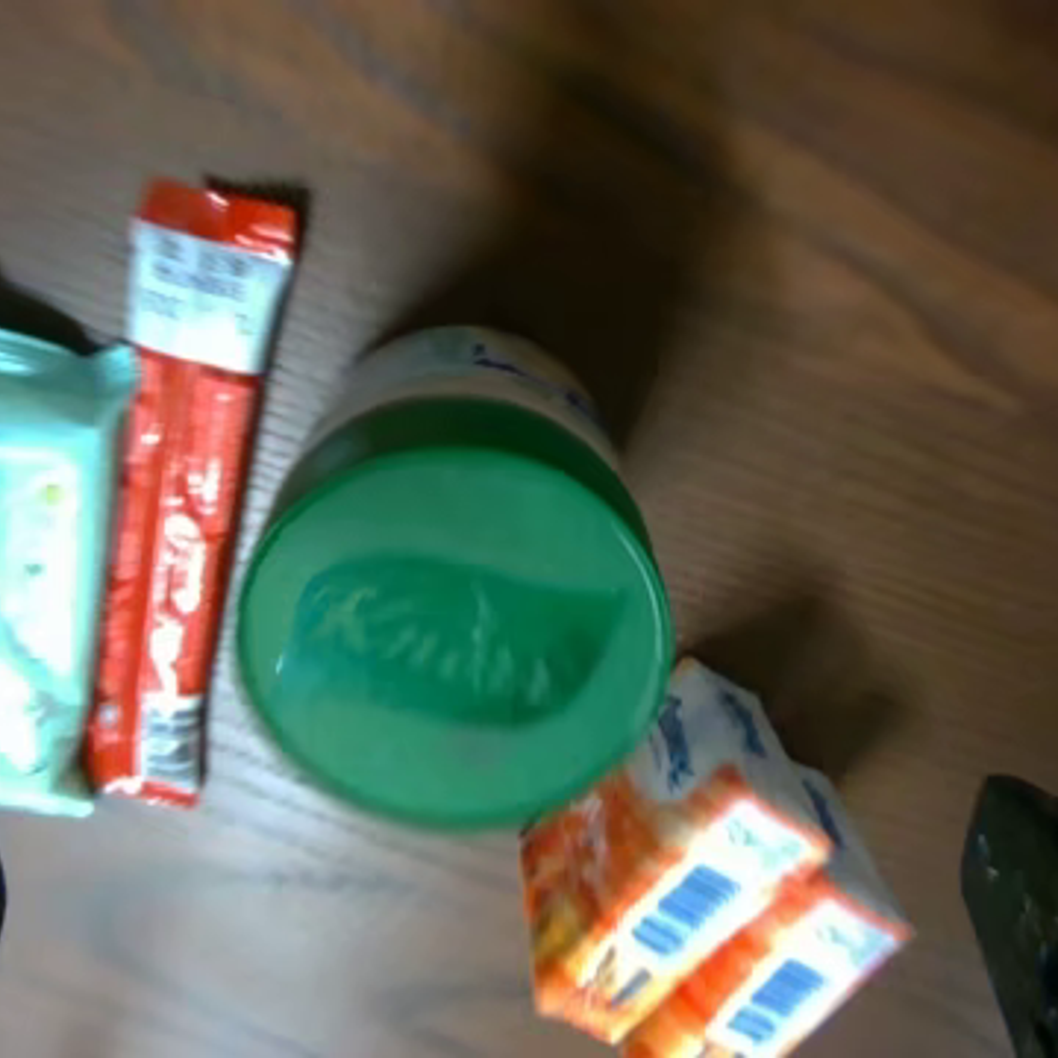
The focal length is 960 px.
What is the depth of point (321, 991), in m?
0.284
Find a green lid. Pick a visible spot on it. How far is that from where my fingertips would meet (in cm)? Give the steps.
Where the fingertips would meet: pixel (459, 875), depth ≈ 9.5 cm
Green lid: pixel (454, 642), depth ≈ 14.1 cm
Forward = object depth - fingertip depth = 14.1 - 9.5 = 4.6 cm
Right of the fingertips ≈ -0.1 cm
Down from the fingertips ≈ -1.8 cm
Distance = sqrt(forward^2 + right^2 + down^2) = sqrt(4.6^2 + (-0.1)^2 + (-1.8)^2) = 4.9 cm
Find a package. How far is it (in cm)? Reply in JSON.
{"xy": [213, 239], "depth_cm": 19.3}
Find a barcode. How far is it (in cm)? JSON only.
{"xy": [700, 894], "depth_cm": 19.8}
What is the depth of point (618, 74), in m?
0.187
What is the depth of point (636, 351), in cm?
20.8
